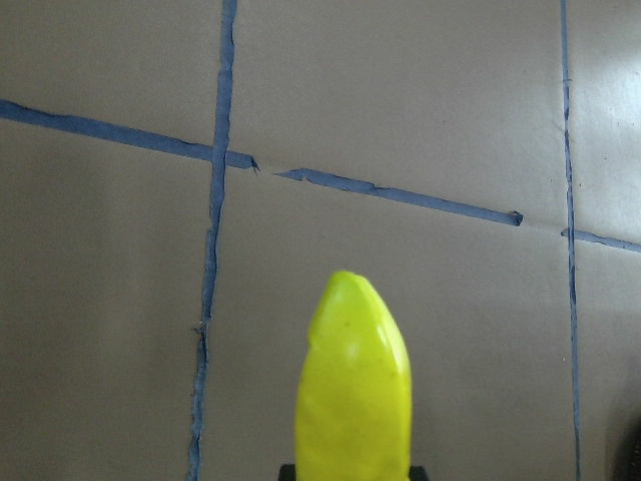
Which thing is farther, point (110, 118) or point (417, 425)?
point (417, 425)

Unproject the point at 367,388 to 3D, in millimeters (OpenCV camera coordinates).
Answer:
(13, 41, 131)

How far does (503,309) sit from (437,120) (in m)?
0.182

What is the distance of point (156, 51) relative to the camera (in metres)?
0.284

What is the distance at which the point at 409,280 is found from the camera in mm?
373

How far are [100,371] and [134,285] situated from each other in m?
0.049

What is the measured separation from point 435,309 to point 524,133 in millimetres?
220

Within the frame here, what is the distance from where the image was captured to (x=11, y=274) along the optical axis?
234 millimetres

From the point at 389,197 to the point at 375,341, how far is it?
9.78 inches

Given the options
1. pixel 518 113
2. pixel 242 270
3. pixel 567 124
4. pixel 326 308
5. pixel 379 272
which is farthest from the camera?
pixel 567 124

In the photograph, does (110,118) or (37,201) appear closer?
(37,201)

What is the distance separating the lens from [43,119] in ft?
0.814

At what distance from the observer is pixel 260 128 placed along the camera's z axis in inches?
12.46

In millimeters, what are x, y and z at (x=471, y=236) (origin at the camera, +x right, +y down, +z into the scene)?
(134, -6, 417)

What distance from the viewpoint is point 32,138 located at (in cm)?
24.5

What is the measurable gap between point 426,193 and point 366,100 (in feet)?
0.302

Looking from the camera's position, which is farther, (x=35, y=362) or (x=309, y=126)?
(x=309, y=126)

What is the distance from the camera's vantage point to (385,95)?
37.9 centimetres

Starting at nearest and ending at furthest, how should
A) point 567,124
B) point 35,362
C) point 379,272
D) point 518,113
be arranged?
point 35,362 → point 379,272 → point 518,113 → point 567,124

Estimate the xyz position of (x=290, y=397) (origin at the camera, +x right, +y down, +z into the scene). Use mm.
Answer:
(-20, 102, 309)

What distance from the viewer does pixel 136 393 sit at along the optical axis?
0.851ft

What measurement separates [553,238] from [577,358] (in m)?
0.127

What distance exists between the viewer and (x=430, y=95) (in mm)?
407
